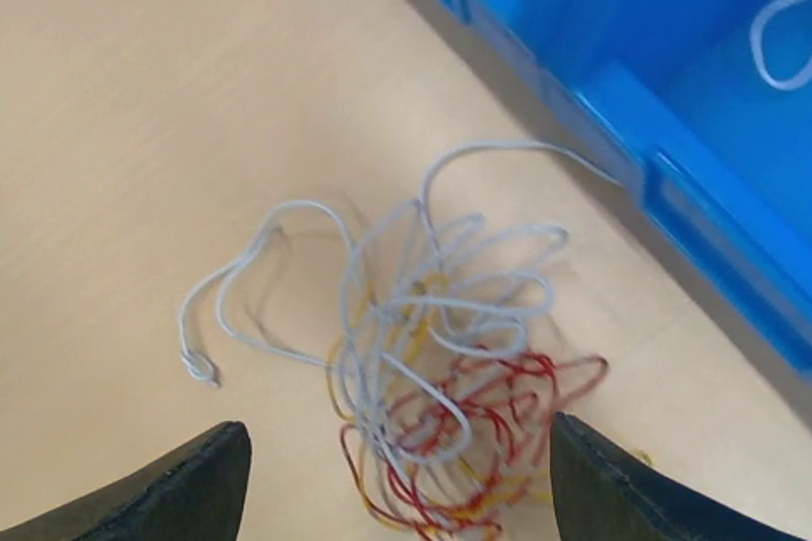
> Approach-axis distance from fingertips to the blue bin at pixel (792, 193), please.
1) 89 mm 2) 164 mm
1
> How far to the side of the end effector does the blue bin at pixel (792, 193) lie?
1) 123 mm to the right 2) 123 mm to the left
1
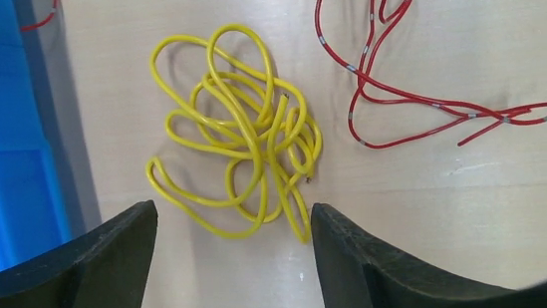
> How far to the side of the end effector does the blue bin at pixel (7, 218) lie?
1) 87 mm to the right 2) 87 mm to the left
2
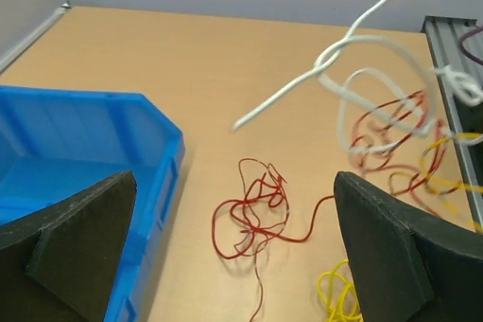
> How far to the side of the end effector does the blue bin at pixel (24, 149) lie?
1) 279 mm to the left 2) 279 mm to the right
1
